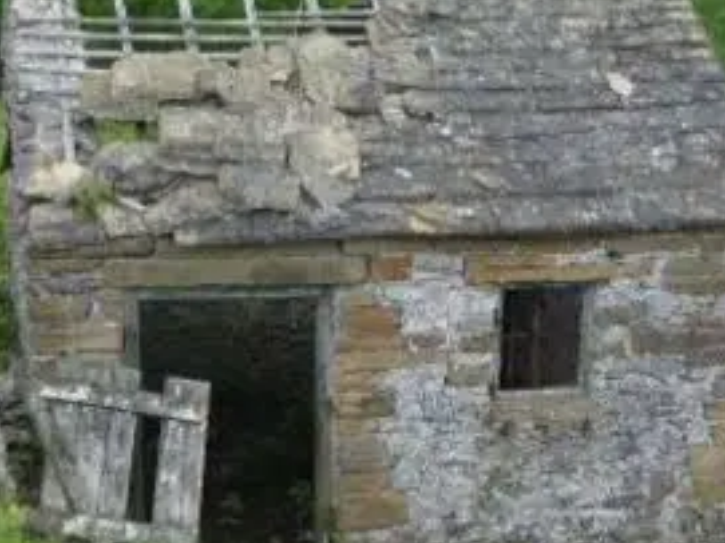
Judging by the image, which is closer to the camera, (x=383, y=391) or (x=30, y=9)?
(x=383, y=391)

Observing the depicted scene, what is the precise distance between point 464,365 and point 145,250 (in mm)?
2468

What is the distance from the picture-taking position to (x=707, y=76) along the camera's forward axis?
1338 centimetres

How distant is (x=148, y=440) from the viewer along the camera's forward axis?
12.8 metres

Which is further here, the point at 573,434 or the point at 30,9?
the point at 30,9

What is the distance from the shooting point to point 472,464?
40.9ft

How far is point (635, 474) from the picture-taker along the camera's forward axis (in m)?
12.8

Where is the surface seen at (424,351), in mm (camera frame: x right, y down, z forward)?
(452, 588, 12223)

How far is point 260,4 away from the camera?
3083 centimetres

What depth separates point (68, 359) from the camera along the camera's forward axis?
11587 mm

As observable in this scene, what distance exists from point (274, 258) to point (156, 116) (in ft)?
4.65

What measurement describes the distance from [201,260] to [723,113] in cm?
437

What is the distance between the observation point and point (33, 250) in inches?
453

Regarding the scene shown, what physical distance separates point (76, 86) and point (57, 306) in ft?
7.01

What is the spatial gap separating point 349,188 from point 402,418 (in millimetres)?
1739

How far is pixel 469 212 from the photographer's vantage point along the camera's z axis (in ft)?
39.6

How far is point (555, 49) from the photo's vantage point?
1346 centimetres

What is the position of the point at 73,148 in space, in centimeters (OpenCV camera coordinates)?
(-207, -89, 1222)

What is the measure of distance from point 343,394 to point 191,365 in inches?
159

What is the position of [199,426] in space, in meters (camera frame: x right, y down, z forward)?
(-1.03, 0.99, 10.73)
